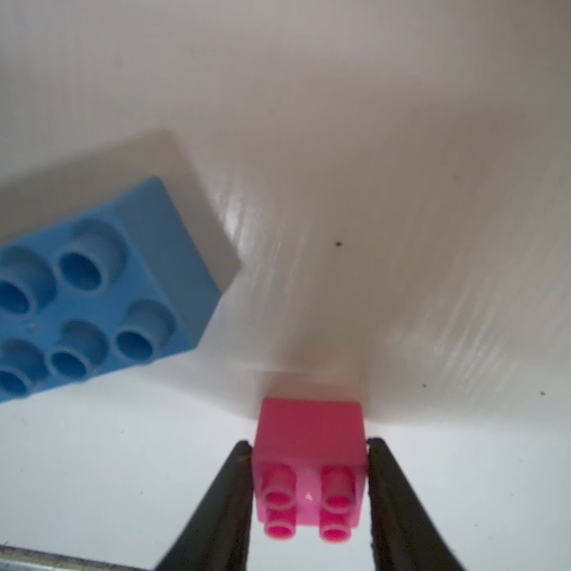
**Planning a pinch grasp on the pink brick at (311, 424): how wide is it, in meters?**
It's about 0.030m across.

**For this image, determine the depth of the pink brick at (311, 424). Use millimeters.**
About 91mm.

